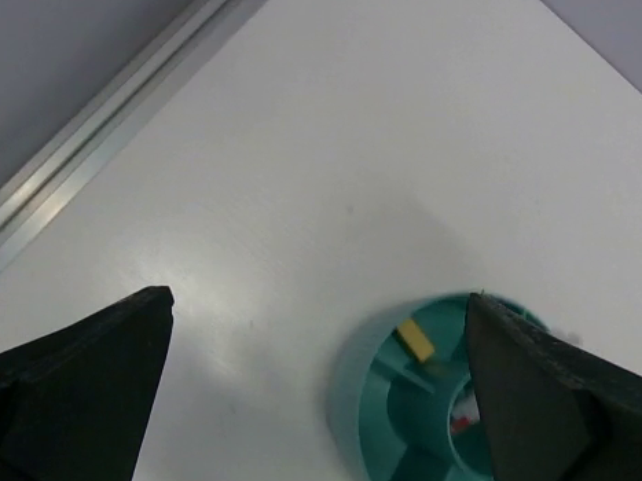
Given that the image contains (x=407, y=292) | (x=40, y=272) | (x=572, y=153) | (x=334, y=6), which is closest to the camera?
(x=40, y=272)

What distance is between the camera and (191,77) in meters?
0.405

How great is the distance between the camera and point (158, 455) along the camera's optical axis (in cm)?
35.4

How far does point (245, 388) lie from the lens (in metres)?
0.374

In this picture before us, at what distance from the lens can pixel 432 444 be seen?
300 millimetres

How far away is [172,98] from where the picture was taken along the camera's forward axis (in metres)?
0.399

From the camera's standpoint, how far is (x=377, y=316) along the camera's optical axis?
40.4 centimetres

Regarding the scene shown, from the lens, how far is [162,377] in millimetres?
363

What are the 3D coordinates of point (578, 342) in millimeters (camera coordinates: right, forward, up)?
(213, 438, -85)

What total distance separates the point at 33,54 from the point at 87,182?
0.291 ft

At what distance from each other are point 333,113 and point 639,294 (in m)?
0.309

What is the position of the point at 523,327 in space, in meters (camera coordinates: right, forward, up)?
(0.042, 0.111, -0.018)

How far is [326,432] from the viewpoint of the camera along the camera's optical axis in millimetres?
380

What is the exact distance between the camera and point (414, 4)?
45.9cm

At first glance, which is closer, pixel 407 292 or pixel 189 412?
pixel 189 412

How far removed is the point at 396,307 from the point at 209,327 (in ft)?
0.455

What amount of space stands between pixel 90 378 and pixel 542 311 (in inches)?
15.87

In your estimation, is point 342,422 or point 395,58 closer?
point 342,422

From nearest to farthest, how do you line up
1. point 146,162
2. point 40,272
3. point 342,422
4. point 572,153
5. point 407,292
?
1. point 342,422
2. point 40,272
3. point 146,162
4. point 407,292
5. point 572,153

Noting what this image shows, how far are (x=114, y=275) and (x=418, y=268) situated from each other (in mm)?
221

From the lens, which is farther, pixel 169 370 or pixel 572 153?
pixel 572 153

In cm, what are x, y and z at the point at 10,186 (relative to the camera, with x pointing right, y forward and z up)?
(-21.2, 37.1, 3.7)
